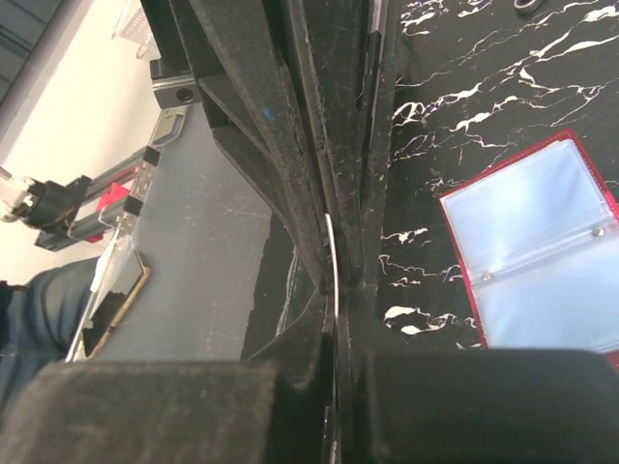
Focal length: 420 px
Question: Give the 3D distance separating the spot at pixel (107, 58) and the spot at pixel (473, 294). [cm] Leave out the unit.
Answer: 260.1

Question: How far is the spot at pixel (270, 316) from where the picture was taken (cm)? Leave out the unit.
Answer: 41.3

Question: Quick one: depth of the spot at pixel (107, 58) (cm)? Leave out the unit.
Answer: 236.2

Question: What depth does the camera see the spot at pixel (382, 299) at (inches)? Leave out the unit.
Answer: 13.0

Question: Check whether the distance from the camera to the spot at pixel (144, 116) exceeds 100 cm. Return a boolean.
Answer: True

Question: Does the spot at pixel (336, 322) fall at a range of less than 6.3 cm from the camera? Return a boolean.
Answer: False

